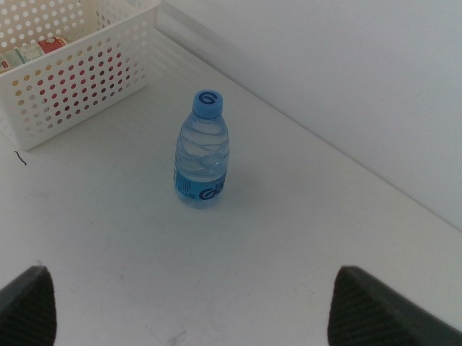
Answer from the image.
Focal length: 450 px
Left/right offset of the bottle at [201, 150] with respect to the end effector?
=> right 0.028m
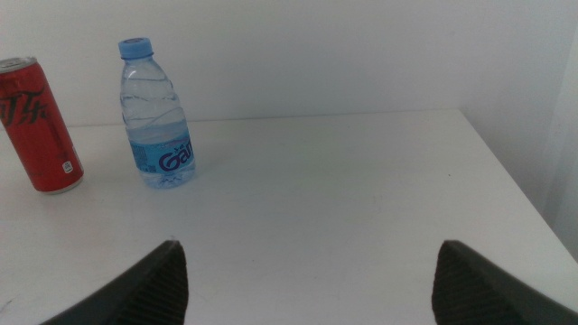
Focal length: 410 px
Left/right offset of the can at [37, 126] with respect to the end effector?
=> left 0.280m
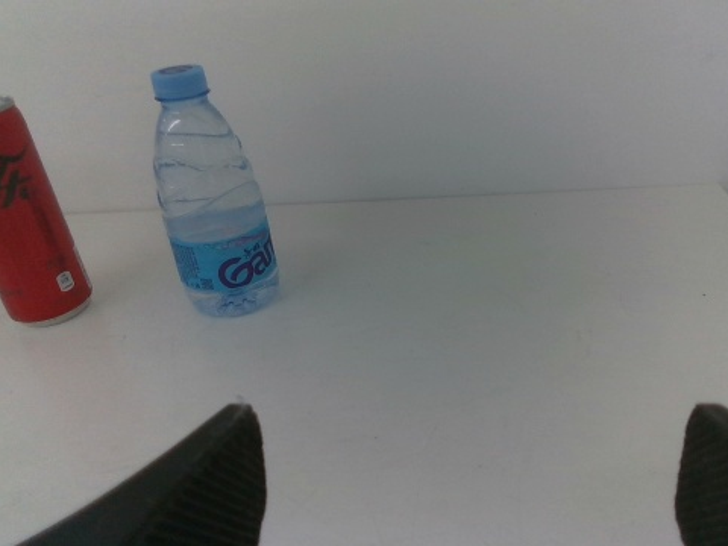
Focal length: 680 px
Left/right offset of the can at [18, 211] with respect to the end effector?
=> left 0.277m
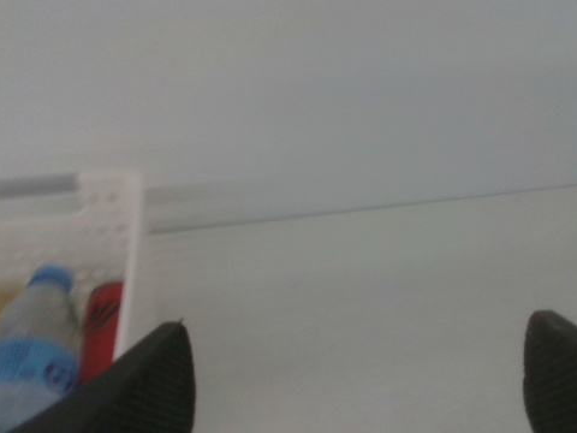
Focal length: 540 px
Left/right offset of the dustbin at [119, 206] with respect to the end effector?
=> left 0.194m
